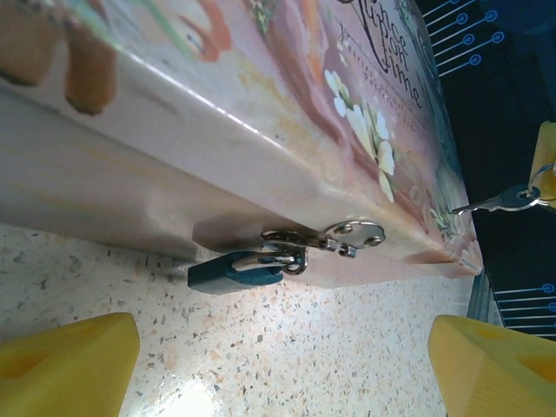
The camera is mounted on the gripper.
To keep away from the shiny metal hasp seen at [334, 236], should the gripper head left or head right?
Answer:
Left.
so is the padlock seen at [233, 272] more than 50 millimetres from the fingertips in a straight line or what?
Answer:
No.
